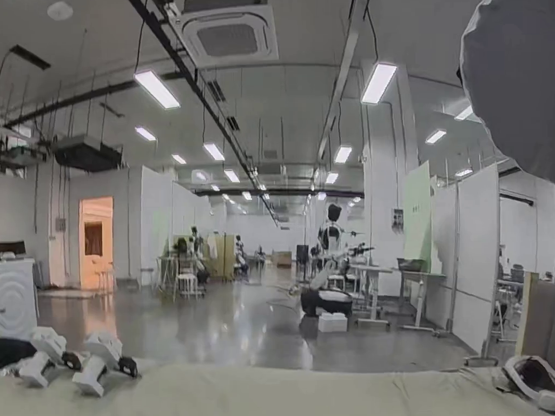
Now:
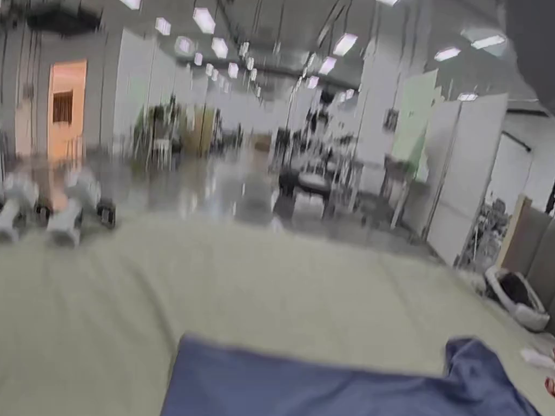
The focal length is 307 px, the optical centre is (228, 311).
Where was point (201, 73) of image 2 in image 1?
[218, 201]
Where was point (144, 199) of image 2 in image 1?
[174, 329]
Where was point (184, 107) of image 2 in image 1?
[206, 237]
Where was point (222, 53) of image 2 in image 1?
[235, 179]
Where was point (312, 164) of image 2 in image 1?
[332, 279]
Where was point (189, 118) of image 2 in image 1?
[211, 246]
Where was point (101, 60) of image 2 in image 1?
[125, 195]
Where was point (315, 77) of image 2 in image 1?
[322, 191]
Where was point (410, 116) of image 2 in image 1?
[414, 212]
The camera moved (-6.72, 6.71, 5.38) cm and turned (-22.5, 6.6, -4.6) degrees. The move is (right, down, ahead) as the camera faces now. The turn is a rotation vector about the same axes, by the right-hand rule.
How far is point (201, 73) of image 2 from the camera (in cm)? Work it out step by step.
Match in image 1: (218, 201)
Lens distortion: too large to triangulate
Estimated depth ≈ 548.1 cm
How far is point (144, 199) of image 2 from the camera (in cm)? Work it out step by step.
Match in image 1: (174, 329)
Lens distortion: too large to triangulate
Estimated depth ≈ 332.8 cm
